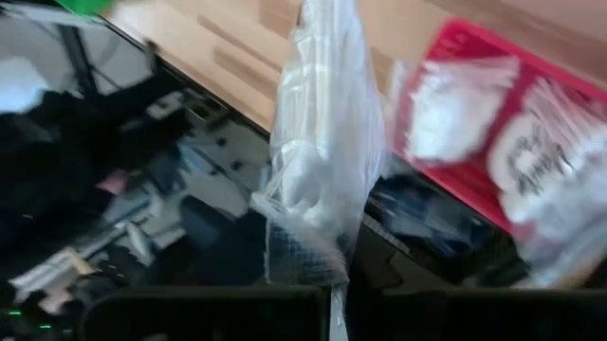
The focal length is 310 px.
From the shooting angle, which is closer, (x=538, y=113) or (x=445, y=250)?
(x=538, y=113)

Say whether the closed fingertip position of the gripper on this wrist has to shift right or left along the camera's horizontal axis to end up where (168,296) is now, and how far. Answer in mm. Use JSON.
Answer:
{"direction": "left", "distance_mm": 26}

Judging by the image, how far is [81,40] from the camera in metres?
0.657

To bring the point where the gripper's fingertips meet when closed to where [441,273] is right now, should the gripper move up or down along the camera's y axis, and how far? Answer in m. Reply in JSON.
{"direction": "down", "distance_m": 0.088}

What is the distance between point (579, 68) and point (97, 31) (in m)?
0.807

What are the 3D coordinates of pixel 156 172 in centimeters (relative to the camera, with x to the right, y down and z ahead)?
(-92.1, 0.5, 191.7)

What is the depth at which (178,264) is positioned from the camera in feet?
5.680

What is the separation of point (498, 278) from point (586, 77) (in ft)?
0.583

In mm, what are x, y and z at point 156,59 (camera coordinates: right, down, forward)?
(-252, -192, 518)

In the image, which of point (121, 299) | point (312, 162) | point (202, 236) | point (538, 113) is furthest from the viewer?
point (202, 236)

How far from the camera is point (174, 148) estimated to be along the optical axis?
5.751 ft

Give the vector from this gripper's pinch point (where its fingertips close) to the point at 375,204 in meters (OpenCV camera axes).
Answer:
(0.063, 0.015, 0.211)

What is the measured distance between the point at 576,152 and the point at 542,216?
4.6 cm

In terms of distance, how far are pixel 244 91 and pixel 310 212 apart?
0.379m

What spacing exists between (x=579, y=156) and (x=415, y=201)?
0.127 m

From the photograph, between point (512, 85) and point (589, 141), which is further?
point (512, 85)

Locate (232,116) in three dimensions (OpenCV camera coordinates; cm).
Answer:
(-10.8, -8.4, 46.7)

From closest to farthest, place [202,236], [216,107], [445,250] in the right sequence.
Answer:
1. [445,250]
2. [216,107]
3. [202,236]

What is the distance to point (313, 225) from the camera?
8.1 centimetres

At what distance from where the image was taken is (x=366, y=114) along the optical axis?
0.307ft

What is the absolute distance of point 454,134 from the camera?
22.5 cm

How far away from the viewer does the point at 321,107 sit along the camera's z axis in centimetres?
8.6

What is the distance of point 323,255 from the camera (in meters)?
0.072

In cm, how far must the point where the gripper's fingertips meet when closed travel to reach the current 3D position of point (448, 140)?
15.9

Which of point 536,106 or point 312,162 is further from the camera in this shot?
point 536,106

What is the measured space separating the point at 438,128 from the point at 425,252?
0.156 m

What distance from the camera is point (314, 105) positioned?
3.40 inches
